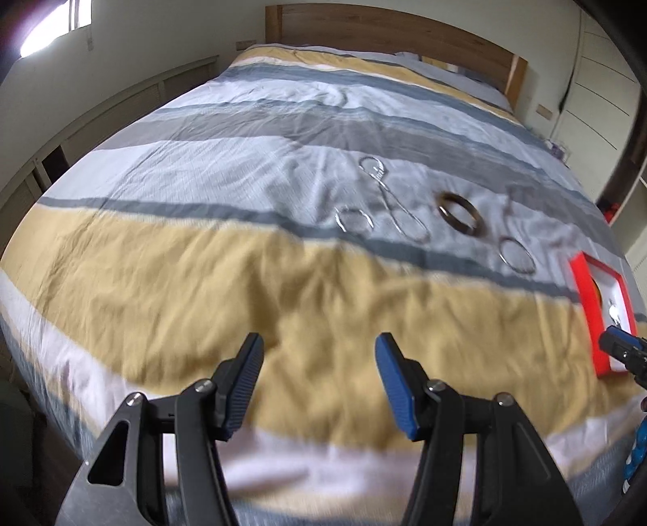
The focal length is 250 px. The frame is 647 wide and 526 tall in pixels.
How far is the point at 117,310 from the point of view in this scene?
17.8 cm

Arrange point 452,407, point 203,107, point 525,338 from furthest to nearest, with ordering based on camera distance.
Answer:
point 203,107
point 525,338
point 452,407

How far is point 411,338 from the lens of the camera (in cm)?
18.6

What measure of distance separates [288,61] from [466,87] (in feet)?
3.37

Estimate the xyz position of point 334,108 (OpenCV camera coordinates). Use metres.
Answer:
(0.033, -0.385, 0.492)

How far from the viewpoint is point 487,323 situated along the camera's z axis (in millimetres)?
197

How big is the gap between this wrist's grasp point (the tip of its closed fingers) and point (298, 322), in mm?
64

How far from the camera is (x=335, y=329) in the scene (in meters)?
0.19

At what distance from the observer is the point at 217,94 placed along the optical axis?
0.61 meters

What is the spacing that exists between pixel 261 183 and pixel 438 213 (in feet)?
0.74

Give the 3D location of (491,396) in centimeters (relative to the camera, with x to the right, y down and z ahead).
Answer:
(14.1, 10.1, 14.9)

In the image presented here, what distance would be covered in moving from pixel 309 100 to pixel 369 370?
2.062 ft

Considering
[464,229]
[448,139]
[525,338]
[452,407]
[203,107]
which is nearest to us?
[452,407]

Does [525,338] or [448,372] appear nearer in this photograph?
[448,372]

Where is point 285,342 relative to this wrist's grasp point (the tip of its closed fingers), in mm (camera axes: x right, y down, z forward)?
(-26, 18, 51)

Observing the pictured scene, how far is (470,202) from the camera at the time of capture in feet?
1.02

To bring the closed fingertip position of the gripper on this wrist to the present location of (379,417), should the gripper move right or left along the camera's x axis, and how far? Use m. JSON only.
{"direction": "right", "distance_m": 0.041}

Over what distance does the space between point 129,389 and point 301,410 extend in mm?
142

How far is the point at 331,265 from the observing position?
8.58 inches

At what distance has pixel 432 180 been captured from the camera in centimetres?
32.4

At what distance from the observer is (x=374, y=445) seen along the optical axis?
0.446 feet

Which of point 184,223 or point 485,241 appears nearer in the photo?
point 184,223

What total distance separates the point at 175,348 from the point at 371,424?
0.16 meters

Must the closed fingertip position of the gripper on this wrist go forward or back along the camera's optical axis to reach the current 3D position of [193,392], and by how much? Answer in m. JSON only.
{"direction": "back", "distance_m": 0.063}

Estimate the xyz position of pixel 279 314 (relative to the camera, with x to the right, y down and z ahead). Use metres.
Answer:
(-0.032, 0.033, 0.194)

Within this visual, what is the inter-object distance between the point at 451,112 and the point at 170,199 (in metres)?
0.87

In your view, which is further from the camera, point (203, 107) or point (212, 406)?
point (203, 107)
